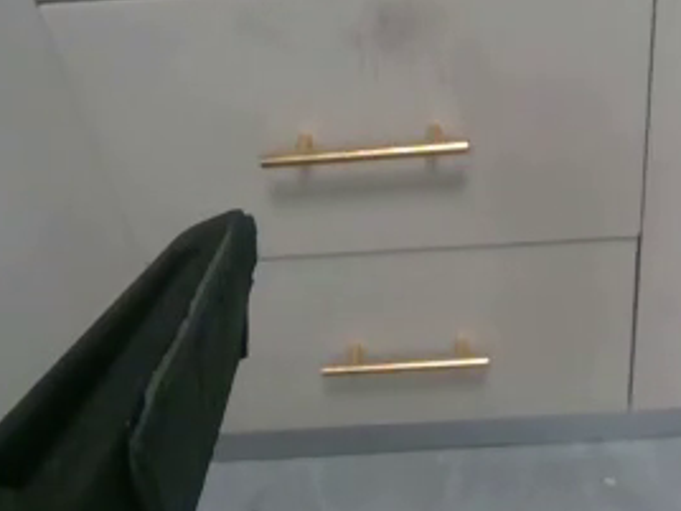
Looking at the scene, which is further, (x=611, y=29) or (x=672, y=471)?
(x=672, y=471)

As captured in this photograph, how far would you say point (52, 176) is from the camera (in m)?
0.713

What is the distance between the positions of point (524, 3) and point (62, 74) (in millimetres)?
334

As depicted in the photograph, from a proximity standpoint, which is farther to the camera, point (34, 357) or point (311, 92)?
point (34, 357)

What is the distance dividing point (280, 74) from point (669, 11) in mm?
282

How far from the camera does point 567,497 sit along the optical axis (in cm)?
78.9

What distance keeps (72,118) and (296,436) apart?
1.361 ft

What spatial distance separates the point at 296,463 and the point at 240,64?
0.444m

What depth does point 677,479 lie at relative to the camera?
779mm

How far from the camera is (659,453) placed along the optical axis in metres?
0.804

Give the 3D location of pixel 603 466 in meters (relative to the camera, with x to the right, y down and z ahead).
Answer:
(0.264, 0.214, 0.806)

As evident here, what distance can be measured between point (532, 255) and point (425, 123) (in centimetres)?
16.5

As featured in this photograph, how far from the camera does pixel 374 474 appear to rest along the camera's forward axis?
859 millimetres

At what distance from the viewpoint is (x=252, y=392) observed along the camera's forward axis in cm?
87.9

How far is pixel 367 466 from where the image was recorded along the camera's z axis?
866 millimetres

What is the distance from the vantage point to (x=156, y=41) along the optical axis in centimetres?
61.9

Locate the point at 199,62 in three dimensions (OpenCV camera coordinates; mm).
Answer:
(-96, -138, 626)

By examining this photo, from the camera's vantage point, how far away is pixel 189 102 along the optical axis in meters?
0.650

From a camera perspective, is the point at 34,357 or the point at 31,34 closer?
the point at 31,34

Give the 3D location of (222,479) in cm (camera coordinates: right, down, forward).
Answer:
(-11.7, 23.2, 90.3)

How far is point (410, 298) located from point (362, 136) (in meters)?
0.182
